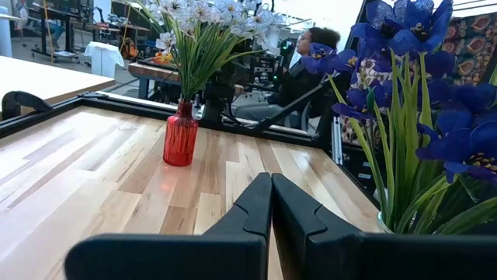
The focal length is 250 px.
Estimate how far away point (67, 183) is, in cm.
37.2
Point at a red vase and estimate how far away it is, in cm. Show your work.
Position in the image: (180, 135)
Edge pixels: (176, 166), (185, 102)
Size in pixels = sqrt((185 - 176)**2 + (166 - 102)**2) = 65 px
Actual size ~ 12.7 cm
Depth = focal length * actual size / size in pixels = 250 * 12.7 / 65 = 48.8 cm
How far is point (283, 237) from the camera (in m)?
0.082
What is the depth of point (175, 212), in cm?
36.7
